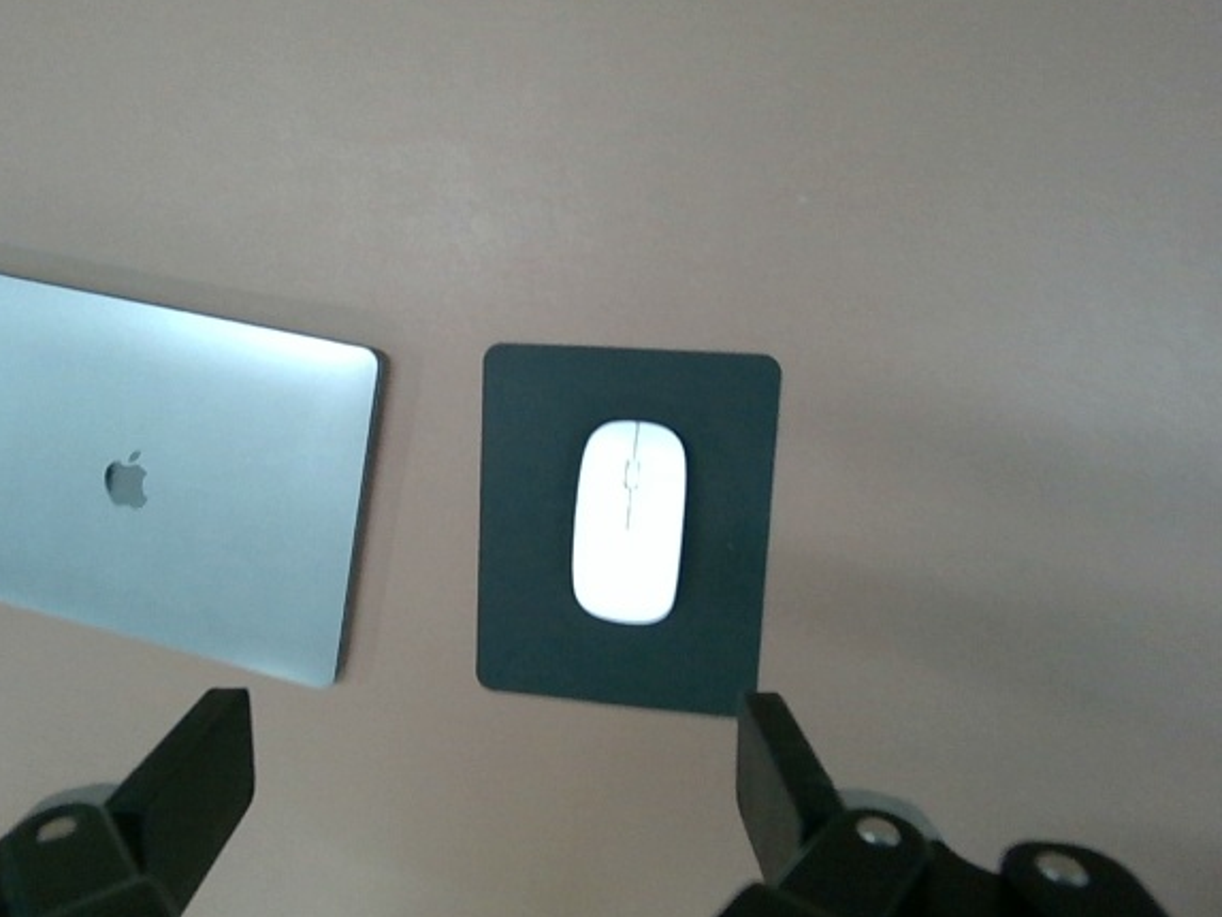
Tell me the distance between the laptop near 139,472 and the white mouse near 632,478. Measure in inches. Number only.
11.9

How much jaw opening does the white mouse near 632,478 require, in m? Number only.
0.057

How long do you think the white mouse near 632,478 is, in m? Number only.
0.110

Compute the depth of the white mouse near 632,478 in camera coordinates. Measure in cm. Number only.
44.0

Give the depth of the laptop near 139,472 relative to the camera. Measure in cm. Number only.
50.4

